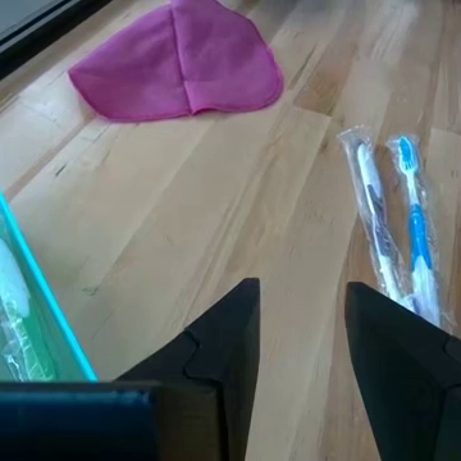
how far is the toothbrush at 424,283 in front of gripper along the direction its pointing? About 140mm along the axis.
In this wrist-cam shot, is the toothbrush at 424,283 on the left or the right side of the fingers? Right.
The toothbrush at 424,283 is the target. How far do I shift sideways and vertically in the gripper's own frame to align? It's 90mm to the right and 64mm down.
